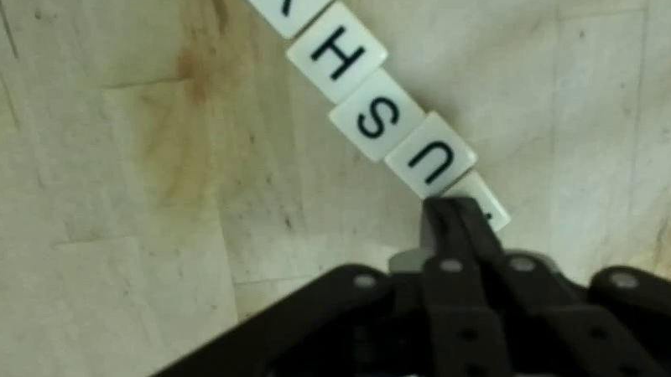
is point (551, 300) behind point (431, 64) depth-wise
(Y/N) N
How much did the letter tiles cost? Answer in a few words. Can't tell from the photo.
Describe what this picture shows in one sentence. A black gripper reaches toward a diagonal row of white letter tiles with black letters, lying on a worn, light wooden surface.
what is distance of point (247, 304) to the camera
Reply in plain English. The estimated depth of point (247, 304) from the camera is 7.1 inches.
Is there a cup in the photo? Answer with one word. No
